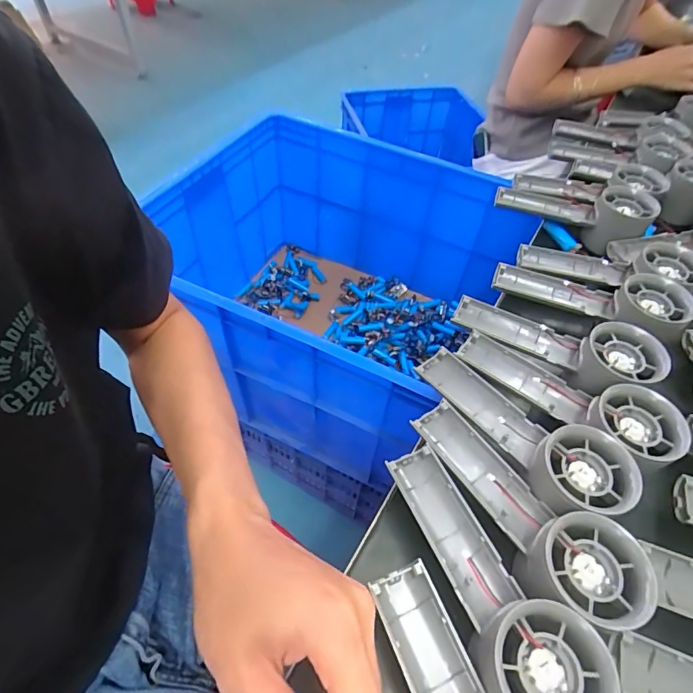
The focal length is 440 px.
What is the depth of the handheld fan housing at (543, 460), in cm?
30.9
